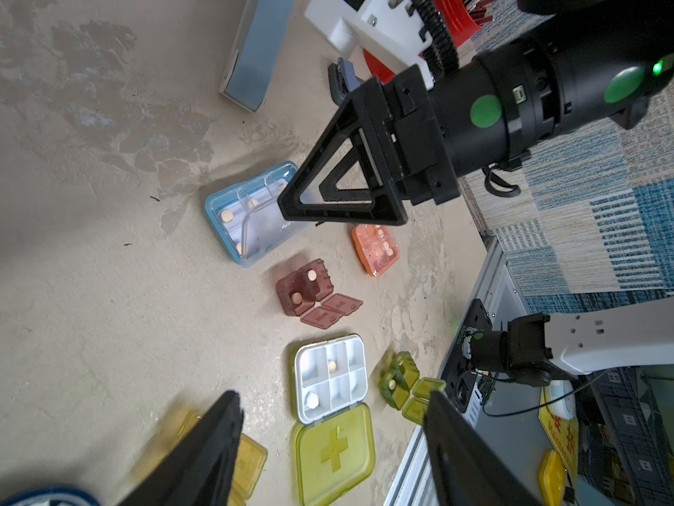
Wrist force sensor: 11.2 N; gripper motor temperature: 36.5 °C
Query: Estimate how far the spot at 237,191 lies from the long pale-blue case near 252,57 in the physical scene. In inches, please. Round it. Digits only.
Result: 5
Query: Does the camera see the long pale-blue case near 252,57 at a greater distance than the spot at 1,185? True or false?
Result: True.
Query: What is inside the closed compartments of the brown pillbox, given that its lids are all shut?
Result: Its lids aren't all shut; it's open
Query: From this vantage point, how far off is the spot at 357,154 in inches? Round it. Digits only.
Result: 6
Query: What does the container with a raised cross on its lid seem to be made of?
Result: Plastic
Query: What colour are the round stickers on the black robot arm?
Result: The round stickers are green.
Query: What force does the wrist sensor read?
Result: 11.2 N
